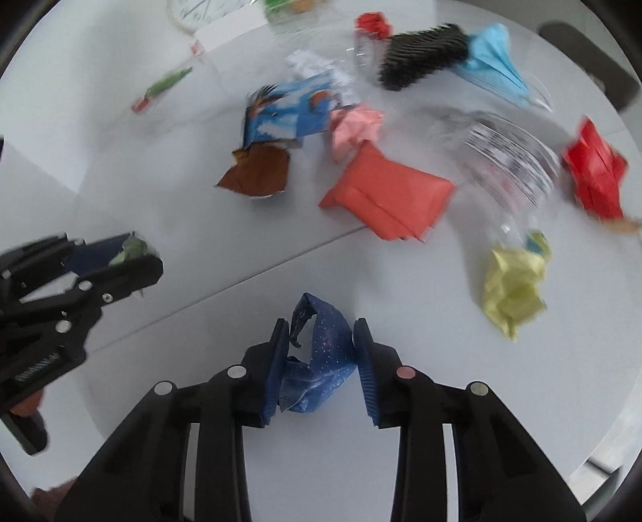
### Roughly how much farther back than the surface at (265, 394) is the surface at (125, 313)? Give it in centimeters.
11.6 cm

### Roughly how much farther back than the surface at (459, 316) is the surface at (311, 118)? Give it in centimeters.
2.1 cm

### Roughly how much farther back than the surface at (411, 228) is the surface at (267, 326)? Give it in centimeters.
2.4 cm

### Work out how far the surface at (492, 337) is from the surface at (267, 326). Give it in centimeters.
13.3 cm

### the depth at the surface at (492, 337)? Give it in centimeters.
10.9 cm

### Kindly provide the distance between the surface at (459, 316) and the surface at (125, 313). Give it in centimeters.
28.0 cm

